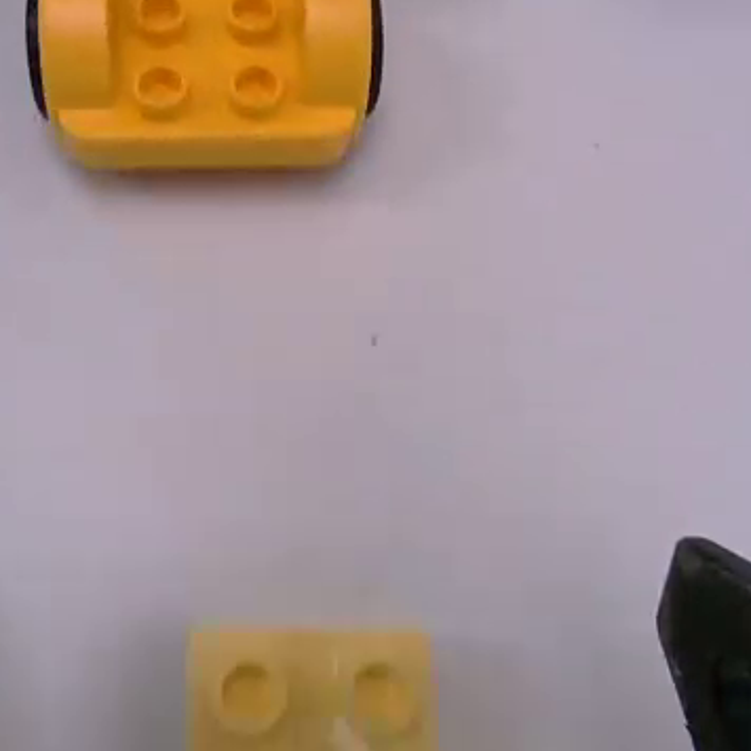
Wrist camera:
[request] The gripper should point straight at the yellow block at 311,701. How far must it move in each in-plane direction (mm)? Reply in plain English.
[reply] You'd go 6 millimeters right and 19 millimeters down.
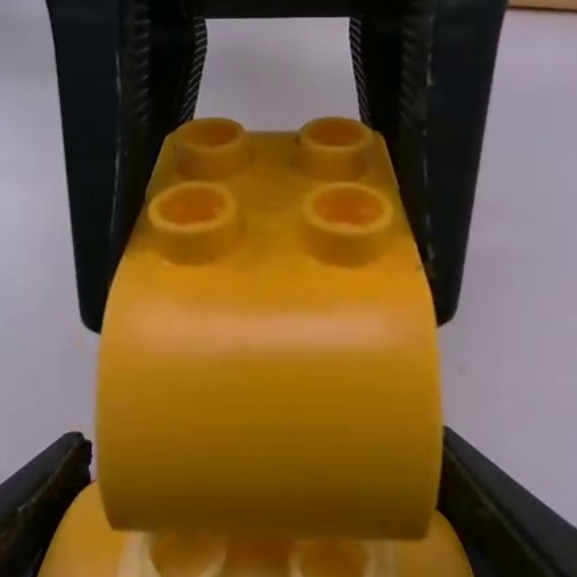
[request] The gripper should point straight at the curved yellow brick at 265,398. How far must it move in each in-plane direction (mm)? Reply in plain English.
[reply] You'd go 1 millimeter right and 41 millimeters up.
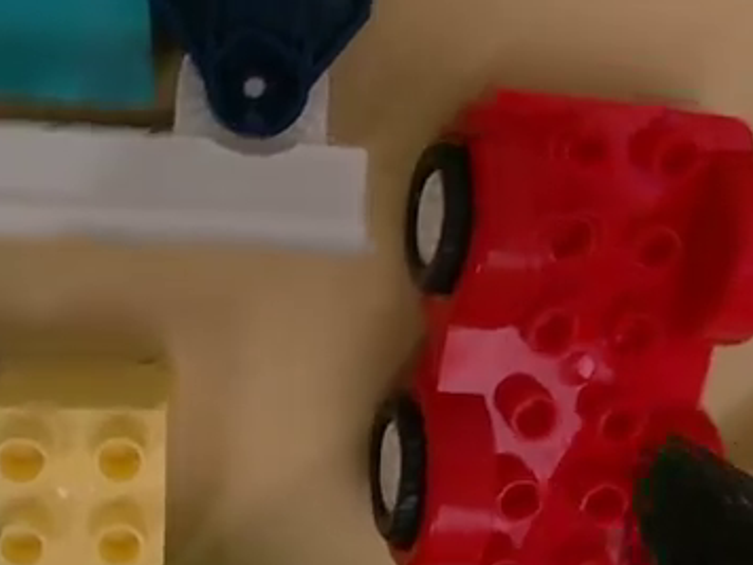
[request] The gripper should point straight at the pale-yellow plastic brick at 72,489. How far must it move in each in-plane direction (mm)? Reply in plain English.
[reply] You'd go 37 millimeters left and 39 millimeters down.
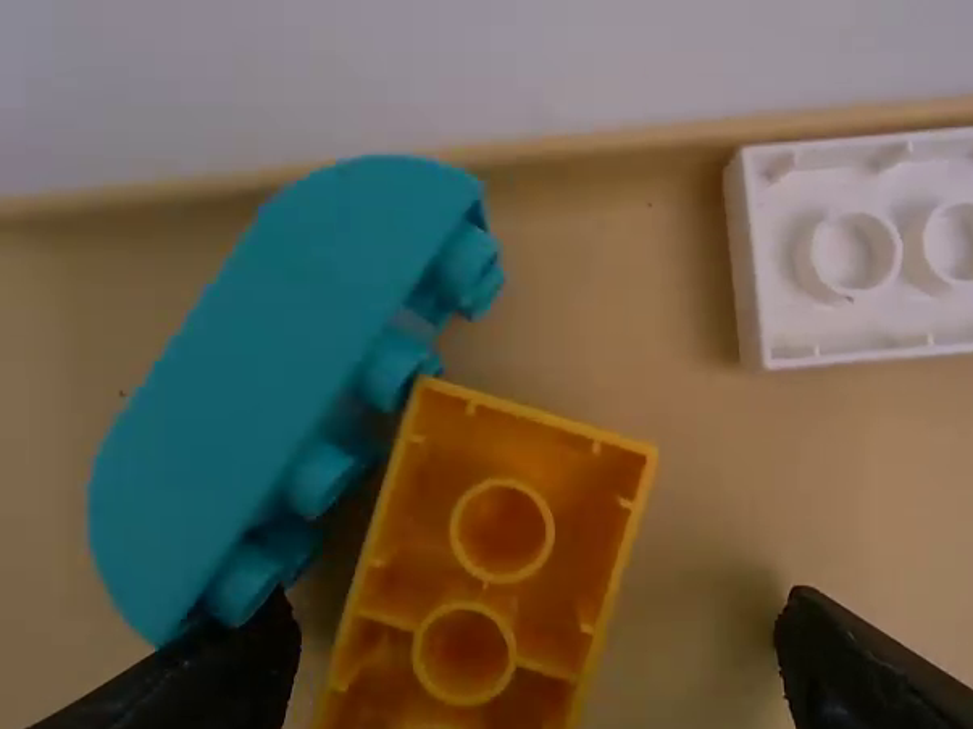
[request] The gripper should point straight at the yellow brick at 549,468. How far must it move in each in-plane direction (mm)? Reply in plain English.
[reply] You'd go 2 millimeters right and 27 millimeters up.
